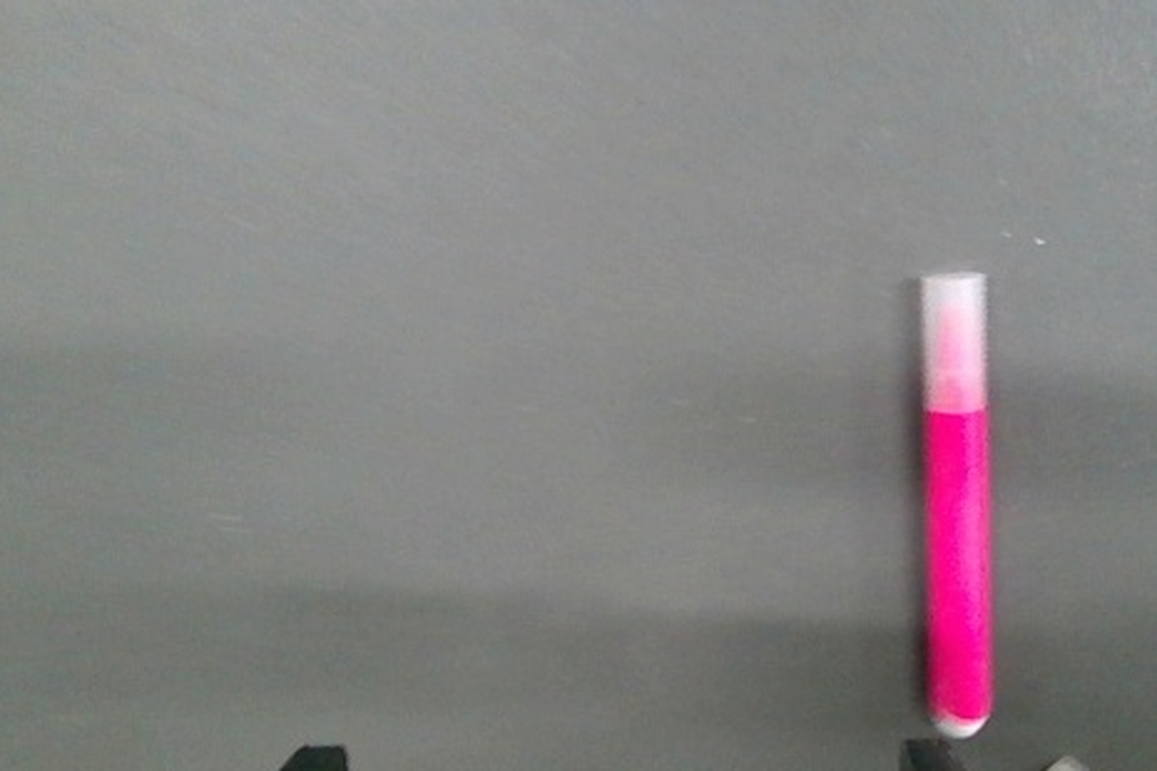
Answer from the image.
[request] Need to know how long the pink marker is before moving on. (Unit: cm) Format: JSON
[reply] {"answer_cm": 13.7}
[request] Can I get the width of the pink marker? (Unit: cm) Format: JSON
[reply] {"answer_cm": 1.7}
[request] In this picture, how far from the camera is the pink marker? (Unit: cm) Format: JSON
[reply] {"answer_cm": 25.5}
